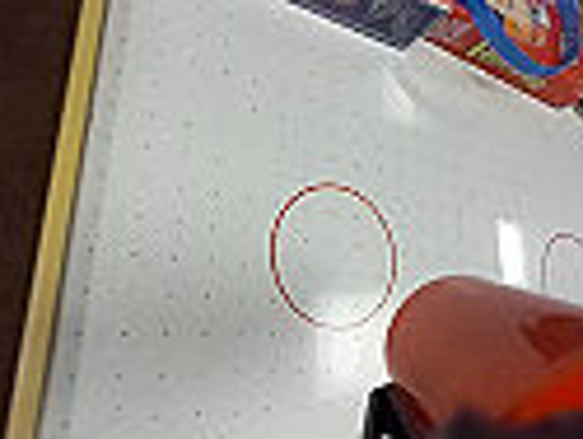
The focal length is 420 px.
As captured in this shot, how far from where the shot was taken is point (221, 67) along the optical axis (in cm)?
35.3

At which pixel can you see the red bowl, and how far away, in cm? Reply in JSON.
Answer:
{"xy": [543, 357], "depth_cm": 9.4}

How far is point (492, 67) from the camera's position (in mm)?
497

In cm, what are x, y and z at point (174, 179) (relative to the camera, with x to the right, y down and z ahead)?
(-8.4, -2.9, 31.7)

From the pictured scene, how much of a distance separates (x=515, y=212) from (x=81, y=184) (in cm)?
45.1

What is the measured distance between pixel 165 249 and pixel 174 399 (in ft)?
0.327

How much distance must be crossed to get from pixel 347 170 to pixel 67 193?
0.225m

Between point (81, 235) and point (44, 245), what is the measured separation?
0.093 feet

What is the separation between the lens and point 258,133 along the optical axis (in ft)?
1.166

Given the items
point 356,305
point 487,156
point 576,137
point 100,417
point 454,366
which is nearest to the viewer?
point 454,366

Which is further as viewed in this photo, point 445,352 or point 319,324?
point 319,324

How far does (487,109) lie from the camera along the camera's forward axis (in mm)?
499

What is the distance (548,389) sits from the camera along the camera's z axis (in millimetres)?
87

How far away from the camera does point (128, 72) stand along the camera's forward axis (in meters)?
0.318

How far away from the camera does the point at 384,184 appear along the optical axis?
40.5 cm

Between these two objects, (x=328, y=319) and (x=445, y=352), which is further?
(x=328, y=319)

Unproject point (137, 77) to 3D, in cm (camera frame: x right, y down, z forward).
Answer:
(-11.2, -10.5, 32.1)

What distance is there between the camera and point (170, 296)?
299 mm
